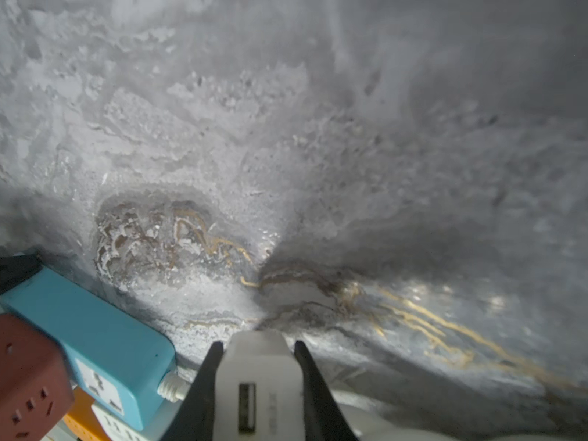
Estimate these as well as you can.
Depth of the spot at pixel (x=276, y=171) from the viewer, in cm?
8.0 cm.
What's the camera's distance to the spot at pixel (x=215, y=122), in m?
0.079 m.
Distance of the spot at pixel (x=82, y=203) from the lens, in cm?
11.5 cm.
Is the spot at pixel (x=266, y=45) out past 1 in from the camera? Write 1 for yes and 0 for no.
1
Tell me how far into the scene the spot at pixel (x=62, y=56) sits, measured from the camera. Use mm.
83 mm.
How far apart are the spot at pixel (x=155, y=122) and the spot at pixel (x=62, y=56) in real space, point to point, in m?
0.046 m.
